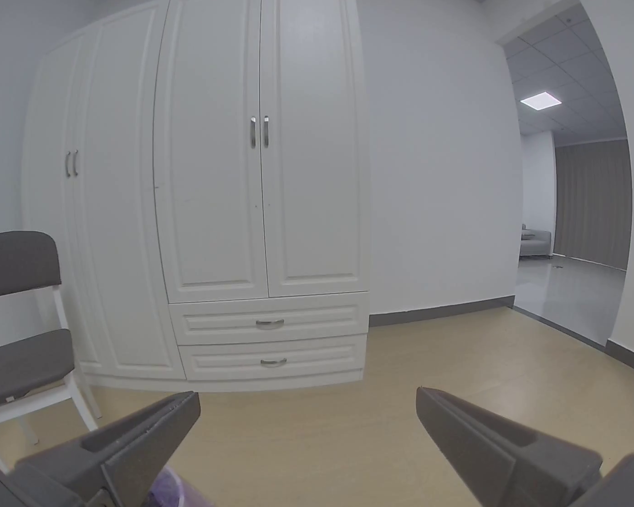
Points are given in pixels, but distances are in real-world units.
### Point column 175, row 211 from point column 467, row 283, distance?
roughly 75.8 in

### Point column 144, row 369 from point column 312, row 424, distance?
roughly 30.3 in

### Point column 314, row 98 from point column 145, row 325, distance?
roughly 43.2 in

### What's the range from the camera to point column 144, row 369?
About 32.1 in.

### Is point column 314, row 98 nearer than 60 in to the camera or not?
yes

### How far back from the lens is point column 175, row 211?
Estimated at 30.2 in.

### closest to cam between point column 467, row 283 and point column 145, row 325?
Point column 145, row 325 is in front.

